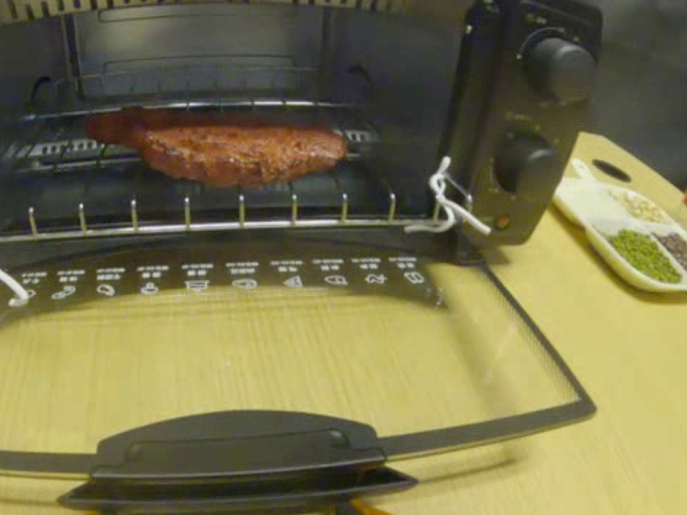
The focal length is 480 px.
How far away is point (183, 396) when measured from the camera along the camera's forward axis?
186mm

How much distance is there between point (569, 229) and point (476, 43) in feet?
0.733

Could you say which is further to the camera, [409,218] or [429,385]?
[409,218]

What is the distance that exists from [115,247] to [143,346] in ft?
0.255

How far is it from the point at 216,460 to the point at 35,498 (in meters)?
0.086

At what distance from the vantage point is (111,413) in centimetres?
17.1

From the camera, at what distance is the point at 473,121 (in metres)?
0.238

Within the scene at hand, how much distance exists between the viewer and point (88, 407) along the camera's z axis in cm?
17.0

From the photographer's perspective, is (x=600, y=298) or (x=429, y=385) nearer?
(x=429, y=385)

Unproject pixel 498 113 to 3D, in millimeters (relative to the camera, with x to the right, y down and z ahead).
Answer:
(86, -87, 230)

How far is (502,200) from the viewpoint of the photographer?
26.7cm

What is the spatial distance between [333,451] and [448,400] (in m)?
0.092

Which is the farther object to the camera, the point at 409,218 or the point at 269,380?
the point at 409,218

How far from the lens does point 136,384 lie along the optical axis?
7.32 inches

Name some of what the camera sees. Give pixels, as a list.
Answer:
- electric oven (237, 85)
- food (219, 146)

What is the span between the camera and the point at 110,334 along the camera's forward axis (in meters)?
0.207

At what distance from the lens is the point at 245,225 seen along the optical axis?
10.12 inches

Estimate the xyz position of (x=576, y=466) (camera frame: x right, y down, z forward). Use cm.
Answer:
(12.3, 10.6, 18.7)
